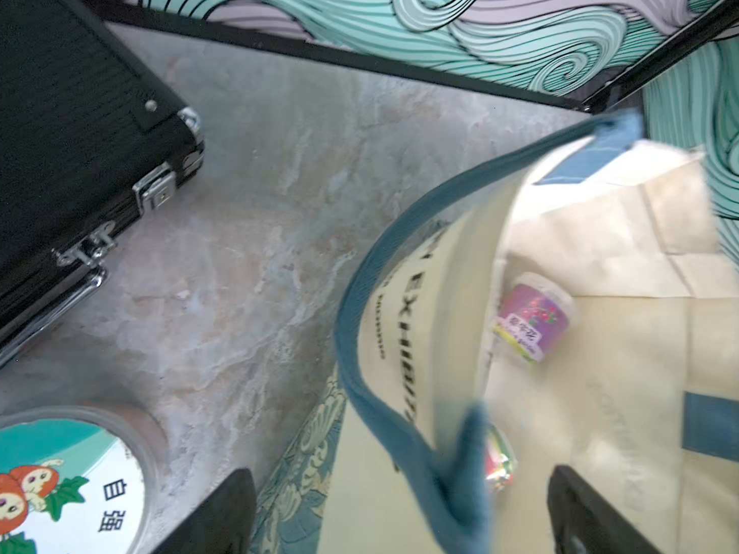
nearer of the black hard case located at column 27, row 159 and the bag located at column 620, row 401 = black hard case
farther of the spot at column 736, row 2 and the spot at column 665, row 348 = spot at column 736, row 2
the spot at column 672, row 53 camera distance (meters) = 0.54
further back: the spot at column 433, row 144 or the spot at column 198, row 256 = spot at column 433, row 144
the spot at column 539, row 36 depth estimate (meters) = 0.47
